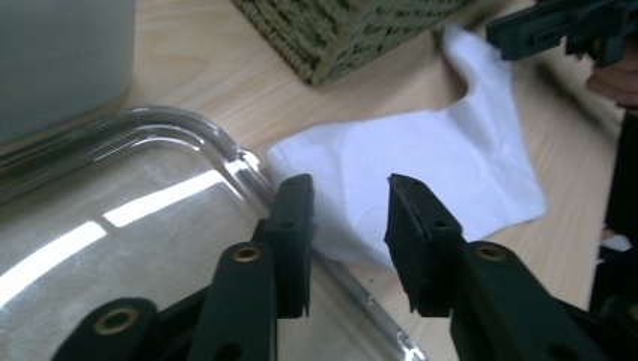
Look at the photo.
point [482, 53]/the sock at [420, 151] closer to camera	the sock at [420, 151]
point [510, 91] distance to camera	27 cm
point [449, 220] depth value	8 cm
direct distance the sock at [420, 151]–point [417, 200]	11 cm
